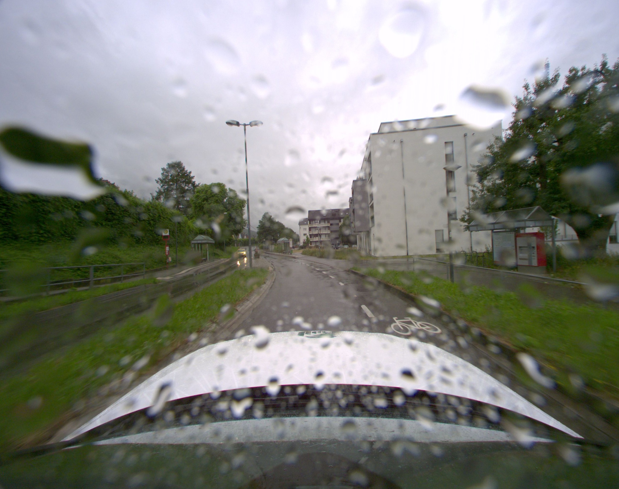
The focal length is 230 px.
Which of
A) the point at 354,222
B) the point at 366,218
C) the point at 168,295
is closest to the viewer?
the point at 168,295

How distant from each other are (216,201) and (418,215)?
40468 millimetres

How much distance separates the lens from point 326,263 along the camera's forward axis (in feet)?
63.7

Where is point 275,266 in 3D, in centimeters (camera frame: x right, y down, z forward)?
(-280, 178, 1917)

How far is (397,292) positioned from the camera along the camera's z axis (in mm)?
7215

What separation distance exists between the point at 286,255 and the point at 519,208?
30069mm

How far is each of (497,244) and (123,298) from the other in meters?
18.2

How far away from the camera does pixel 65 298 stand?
23.4 ft

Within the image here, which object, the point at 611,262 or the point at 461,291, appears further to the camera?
the point at 611,262

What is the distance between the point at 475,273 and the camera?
36.3ft

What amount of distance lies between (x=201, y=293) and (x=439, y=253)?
2424cm

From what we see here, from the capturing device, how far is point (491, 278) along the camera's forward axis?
9.91 m

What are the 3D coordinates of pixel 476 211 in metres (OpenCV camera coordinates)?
(10.54, -2.06, 14.46)

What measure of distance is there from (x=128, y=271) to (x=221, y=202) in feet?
130

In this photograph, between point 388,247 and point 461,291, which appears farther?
point 388,247

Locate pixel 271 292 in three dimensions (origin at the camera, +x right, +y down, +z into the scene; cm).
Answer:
(-129, 162, 796)

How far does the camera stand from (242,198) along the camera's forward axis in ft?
183

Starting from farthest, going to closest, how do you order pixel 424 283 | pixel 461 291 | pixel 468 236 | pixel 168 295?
1. pixel 468 236
2. pixel 424 283
3. pixel 461 291
4. pixel 168 295

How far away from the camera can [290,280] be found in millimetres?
10282

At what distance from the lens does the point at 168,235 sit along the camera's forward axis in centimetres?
1896

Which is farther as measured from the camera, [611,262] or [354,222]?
[354,222]

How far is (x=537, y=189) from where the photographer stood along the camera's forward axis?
11.1 meters

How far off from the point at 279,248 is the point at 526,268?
46.0 meters
